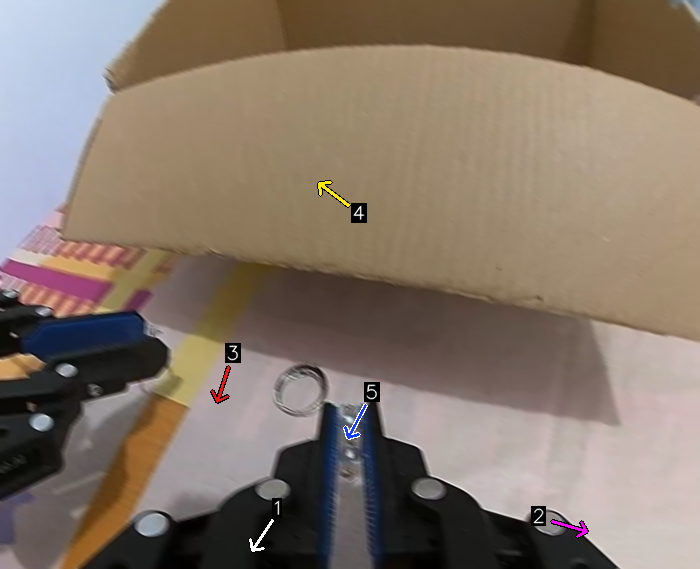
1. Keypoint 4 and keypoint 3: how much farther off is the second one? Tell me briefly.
Keypoint 3 sits 3.8 centimetres further back.
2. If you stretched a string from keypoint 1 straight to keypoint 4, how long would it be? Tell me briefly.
The distance is about 10.7 centimetres.
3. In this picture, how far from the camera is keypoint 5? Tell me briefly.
Estimated at 11.8 centimetres.
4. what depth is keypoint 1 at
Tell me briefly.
Close to 5.7 centimetres.
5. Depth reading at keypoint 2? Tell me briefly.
I'd say 10.2 centimetres.
